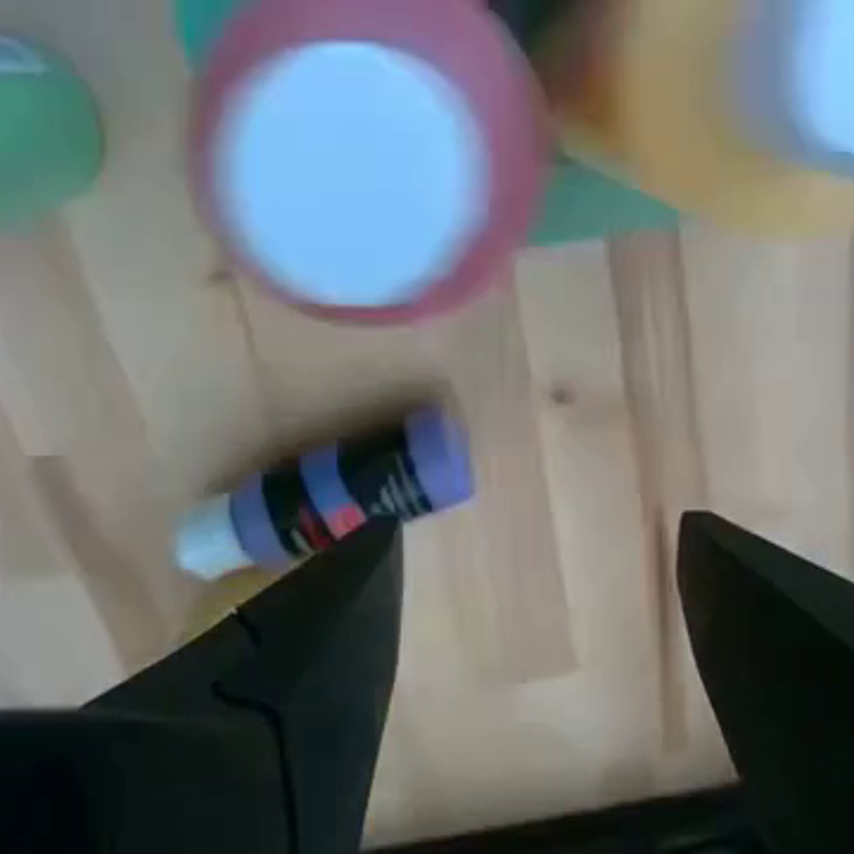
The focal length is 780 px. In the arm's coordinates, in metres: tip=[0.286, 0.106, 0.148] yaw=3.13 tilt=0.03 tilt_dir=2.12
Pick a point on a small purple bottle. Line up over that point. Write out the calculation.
Small purple bottle: pixel (328, 504)
Spot straight below the gripper: (509, 296)
Error right in the picture ≈ -0.059 m
Error up in the picture ≈ -0.063 m
Picture right, in the arm's axes = (cos(yaw), sin(yaw)) = (cos(3.13), sin(3.13)) = (-1.000, 0.012)
Picture up, in the arm's axes = (-sin(yaw), cos(yaw)) = (-0.012, -1.000)
Move = error right * picture right + error up * picture up = -0.059 * (-1.000, 0.012) + (-0.063) * (-0.012, -1.000) = (0.060, 0.062) m
Target = tip + move = (0.286, 0.106) + (0.060, 0.062) = (0.346, 0.168) m
Length of the move = sqrt(0.060^2 + 0.062^2) = 0.086 m
Lined up before moving (within 0.02 m)? 0.086 >= 0.02, so no
